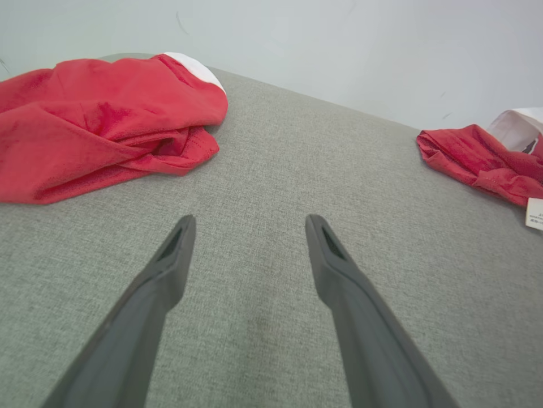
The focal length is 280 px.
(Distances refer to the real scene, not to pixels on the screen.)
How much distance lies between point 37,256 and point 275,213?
142 millimetres

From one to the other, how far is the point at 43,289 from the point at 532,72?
2.565 feet

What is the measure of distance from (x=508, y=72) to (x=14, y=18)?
3.344 feet

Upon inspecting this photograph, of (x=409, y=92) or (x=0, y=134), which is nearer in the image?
(x=0, y=134)

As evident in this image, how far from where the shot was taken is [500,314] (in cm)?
19.1

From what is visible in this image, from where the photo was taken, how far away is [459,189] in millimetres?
282

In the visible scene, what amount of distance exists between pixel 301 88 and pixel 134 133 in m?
0.48

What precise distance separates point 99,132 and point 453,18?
0.60 meters

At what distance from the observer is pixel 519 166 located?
0.29 m

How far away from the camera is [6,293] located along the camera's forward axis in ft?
0.40

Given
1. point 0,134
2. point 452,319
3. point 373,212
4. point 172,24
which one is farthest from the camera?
point 172,24

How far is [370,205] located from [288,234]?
8.0 cm

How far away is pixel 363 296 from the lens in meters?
0.07

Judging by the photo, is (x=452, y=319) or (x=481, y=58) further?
(x=481, y=58)

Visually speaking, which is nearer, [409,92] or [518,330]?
[518,330]

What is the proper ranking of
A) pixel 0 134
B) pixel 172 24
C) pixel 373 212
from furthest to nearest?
pixel 172 24
pixel 373 212
pixel 0 134

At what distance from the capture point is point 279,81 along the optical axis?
57.1cm

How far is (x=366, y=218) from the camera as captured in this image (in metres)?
0.22

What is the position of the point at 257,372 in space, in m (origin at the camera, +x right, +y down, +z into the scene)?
(-0.007, 0.080, 0.133)

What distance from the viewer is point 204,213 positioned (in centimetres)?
17.9

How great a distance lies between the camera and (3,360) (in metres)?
0.10

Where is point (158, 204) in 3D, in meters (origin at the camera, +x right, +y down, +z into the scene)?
(-0.074, 0.001, 0.174)

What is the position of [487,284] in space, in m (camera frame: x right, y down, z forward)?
(0.151, 0.056, 0.204)
